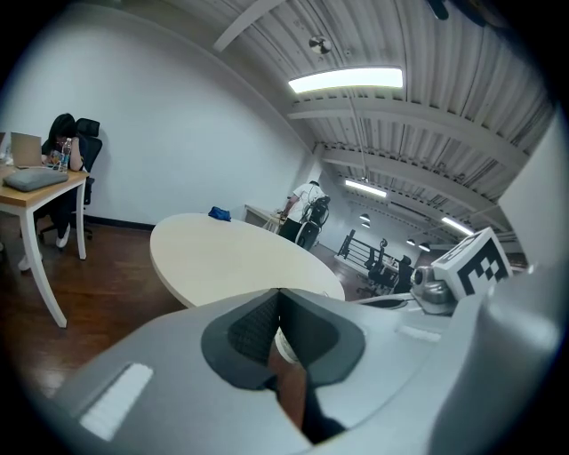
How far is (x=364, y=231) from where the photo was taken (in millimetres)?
4143

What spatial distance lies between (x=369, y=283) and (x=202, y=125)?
4483 millimetres

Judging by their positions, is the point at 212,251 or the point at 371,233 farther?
the point at 371,233

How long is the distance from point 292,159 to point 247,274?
2718 mm

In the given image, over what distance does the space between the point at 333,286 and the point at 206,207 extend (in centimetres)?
193.7

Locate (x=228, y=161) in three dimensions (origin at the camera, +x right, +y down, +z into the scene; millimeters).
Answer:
(-772, -954, 1772)

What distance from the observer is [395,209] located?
346.3 centimetres

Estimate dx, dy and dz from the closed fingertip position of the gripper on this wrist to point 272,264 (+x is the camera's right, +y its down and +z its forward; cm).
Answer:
(-4.8, 11.0, 45.0)

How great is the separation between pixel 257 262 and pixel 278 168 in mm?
2334

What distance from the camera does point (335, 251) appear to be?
4350 mm

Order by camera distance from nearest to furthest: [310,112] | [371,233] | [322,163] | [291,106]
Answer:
[310,112] → [291,106] → [322,163] → [371,233]

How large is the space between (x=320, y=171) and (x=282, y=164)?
1.125 meters

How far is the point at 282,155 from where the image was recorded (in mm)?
2404

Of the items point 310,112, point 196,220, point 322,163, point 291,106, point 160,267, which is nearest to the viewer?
point 160,267

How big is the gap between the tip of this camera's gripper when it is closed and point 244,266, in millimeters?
385

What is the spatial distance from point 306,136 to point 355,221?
3242 millimetres

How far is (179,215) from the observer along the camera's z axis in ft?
1.978

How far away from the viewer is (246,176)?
2090mm

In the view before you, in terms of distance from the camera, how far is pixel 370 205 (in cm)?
397.5

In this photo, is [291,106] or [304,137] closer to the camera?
[291,106]

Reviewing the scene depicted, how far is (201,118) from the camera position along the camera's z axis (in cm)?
124.0

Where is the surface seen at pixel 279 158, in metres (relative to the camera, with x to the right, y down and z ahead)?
(-0.043, -1.291, 2.385)

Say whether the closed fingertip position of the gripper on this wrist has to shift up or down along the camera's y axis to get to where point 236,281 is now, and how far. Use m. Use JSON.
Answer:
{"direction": "down", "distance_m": 0.105}

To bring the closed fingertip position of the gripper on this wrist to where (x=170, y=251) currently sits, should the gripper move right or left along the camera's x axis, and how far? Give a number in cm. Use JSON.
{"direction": "left", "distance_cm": 33.8}

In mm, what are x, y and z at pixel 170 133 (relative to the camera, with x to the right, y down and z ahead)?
(-1282, -1069, 1085)

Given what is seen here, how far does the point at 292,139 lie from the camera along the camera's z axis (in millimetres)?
2375

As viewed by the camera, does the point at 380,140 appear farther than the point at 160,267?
Yes
